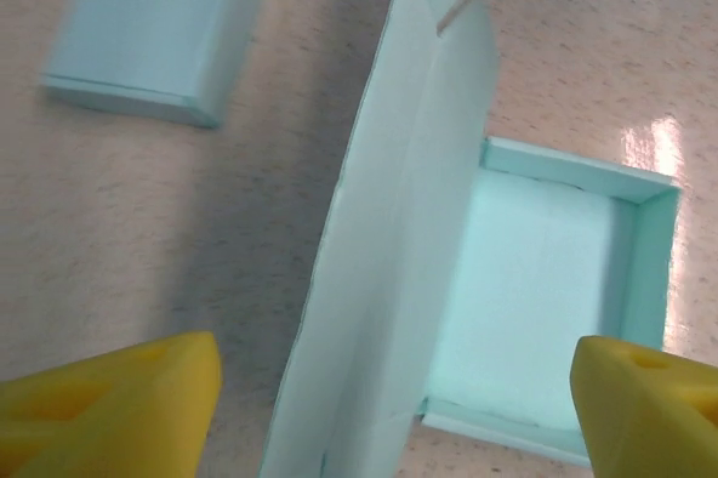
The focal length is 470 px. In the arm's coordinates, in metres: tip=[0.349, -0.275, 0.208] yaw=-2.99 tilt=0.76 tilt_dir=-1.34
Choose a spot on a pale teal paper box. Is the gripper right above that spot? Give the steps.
Pale teal paper box: pixel (154, 35)
Where the gripper would land: (419, 340)
Offset right in the image: about -0.162 m
Offset up in the image: about 0.178 m
Image right, in the arm's axes = (cos(yaw), sin(yaw)) = (cos(-2.99), sin(-2.99)) = (-0.989, -0.151)
Image up, in the arm's axes = (-sin(yaw), cos(yaw)) = (0.151, -0.989)
Move = offset right * image right + offset up * image up = -0.162 * (-0.989, -0.151) + 0.178 * (0.151, -0.989) = (0.187, -0.152) m
Goal = tip + move = (0.349, -0.275) + (0.187, -0.152) = (0.536, -0.427) m
Distance to move = sqrt(0.187^2 + (-0.152)^2) = 0.241 m
Lined up (within 0.02 m)? 0.241 >= 0.02, so no
